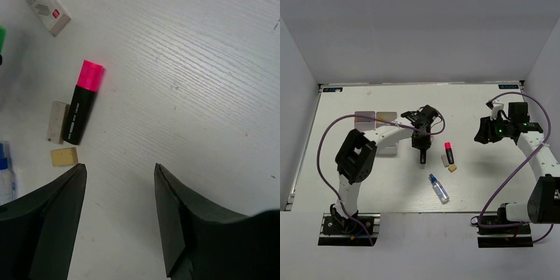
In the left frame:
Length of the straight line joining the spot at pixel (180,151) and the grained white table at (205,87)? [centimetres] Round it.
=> 8 centimetres
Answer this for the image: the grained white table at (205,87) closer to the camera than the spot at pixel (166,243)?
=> nope
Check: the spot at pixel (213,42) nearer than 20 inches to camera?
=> yep
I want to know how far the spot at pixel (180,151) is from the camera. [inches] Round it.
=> 11 inches
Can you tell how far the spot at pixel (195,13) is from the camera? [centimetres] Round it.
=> 25 centimetres
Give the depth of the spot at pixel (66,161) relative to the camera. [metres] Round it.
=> 0.29 metres
